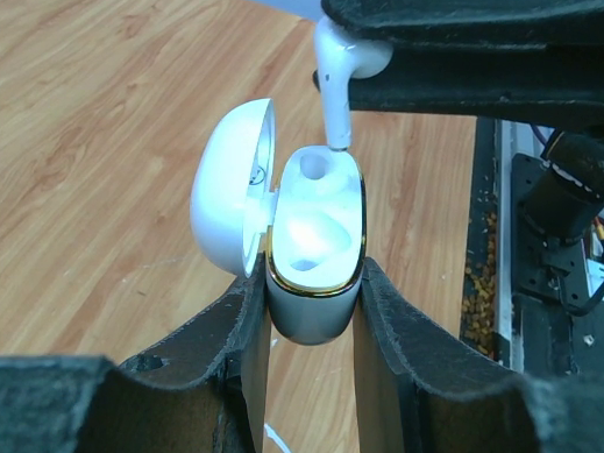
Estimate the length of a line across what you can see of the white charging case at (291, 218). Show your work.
Actual size ≈ 4.7 cm
Endpoints: (211, 137), (358, 287)
Apparent size = √((358 - 211)² + (287 - 137)²) = 210 px
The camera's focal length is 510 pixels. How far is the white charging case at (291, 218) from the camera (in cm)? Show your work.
Distance from the camera = focal length · actual size / apparent size = 510 · 4.7 / 210 = 11.4 cm
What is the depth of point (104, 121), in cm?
47.7
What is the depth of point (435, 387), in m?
0.060
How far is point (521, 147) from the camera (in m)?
0.601
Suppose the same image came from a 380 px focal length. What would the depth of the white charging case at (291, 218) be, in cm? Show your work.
Distance from the camera = focal length · actual size / apparent size = 380 · 4.7 / 210 = 8.5 cm
